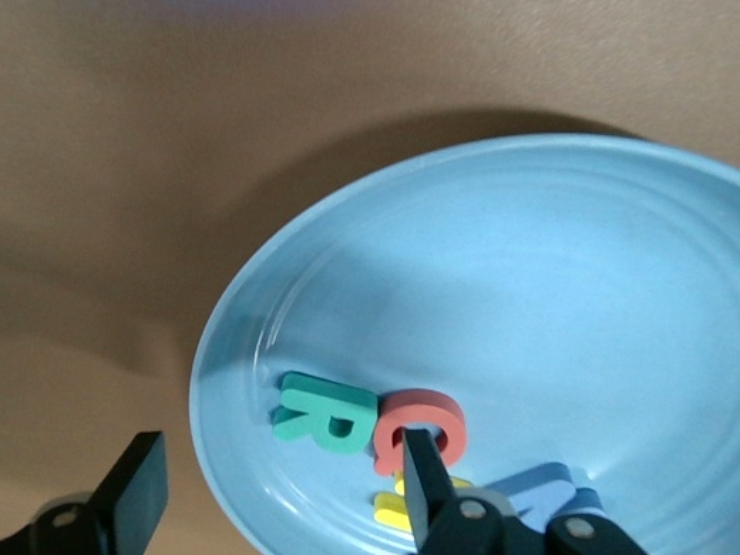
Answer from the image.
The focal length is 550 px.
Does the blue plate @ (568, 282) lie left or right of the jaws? For the blue plate @ (568, 282), it's right.
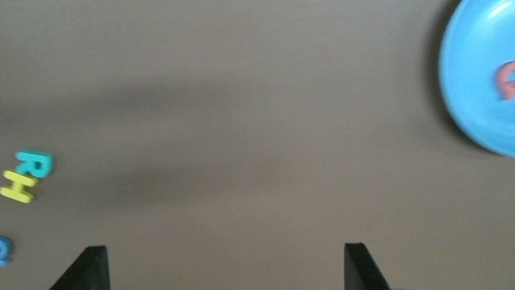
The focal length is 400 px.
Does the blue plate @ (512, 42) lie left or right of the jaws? For the blue plate @ (512, 42), it's right.
